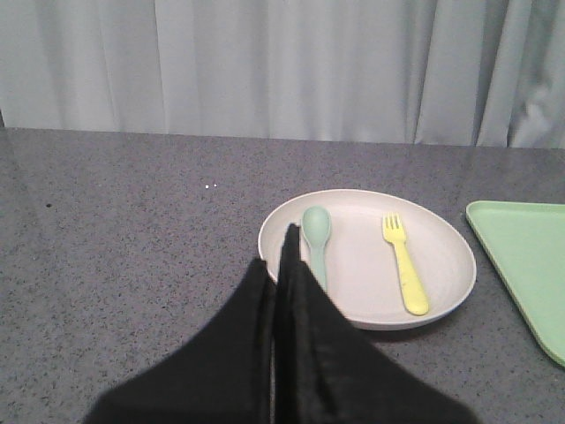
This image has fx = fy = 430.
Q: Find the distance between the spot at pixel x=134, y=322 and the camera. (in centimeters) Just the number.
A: 39.8
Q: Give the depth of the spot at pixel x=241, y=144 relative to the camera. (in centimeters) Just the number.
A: 74.3
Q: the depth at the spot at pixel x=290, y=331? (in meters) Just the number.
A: 0.094
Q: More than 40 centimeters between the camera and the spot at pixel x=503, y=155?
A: Yes
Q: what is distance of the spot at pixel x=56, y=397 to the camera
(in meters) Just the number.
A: 0.333
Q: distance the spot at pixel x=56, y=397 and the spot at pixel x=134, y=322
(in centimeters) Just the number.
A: 8.4
